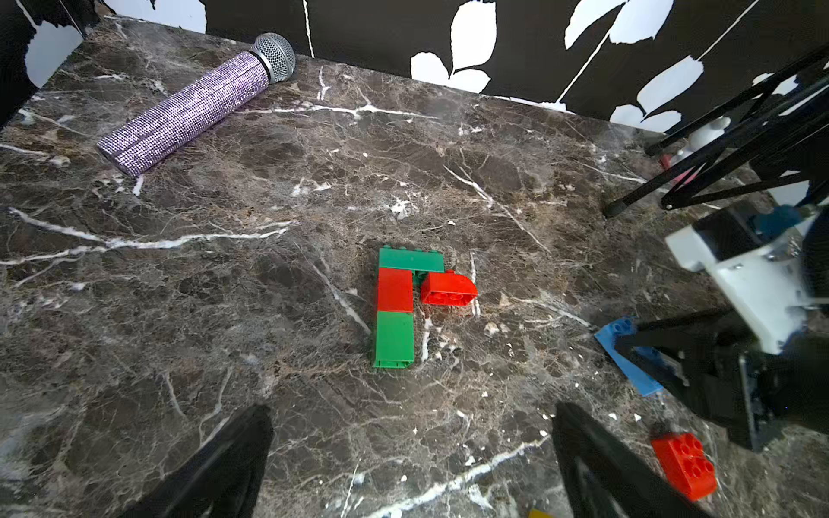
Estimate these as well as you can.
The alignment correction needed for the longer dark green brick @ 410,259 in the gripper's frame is 3 mm right and 43 mm down.
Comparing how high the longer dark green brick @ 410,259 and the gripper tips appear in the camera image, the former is higher.
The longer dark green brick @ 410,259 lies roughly 187 mm from the fingertips.
